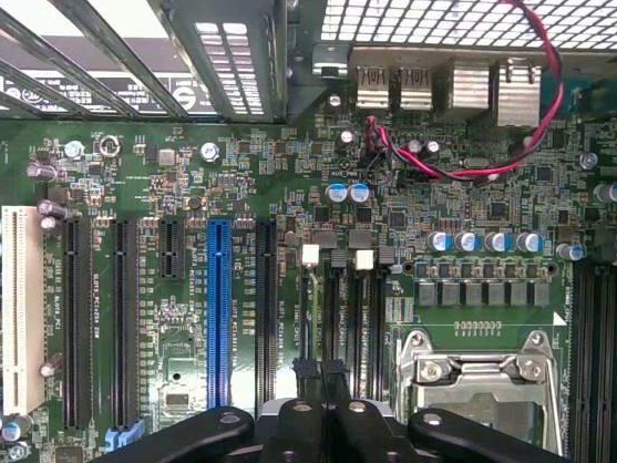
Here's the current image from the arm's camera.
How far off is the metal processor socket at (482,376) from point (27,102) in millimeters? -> 219mm.
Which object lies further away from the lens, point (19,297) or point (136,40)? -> Point (19,297).
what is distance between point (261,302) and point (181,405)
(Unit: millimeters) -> 59mm.
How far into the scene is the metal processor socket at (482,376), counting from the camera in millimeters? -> 192mm.
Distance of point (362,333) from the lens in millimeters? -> 195mm.
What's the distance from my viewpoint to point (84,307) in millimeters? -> 188mm.
